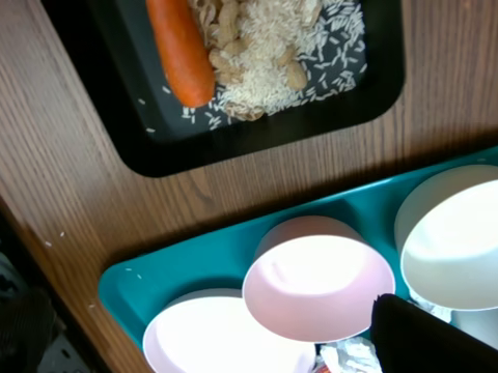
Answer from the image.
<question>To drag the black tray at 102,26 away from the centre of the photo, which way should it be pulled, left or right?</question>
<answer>Left.</answer>
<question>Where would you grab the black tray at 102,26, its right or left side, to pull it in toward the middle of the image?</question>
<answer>Right.</answer>
